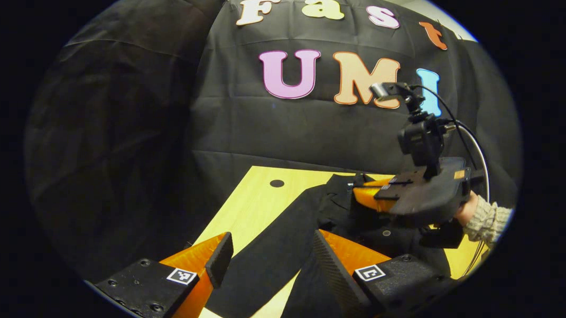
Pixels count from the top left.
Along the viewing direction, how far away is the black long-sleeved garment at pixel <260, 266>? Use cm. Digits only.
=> 24.7
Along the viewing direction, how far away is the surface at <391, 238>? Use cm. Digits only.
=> 29.1
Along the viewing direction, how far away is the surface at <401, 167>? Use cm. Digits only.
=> 71.1
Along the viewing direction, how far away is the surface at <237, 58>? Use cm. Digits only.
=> 71.5
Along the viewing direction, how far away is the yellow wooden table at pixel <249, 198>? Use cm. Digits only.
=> 46.1
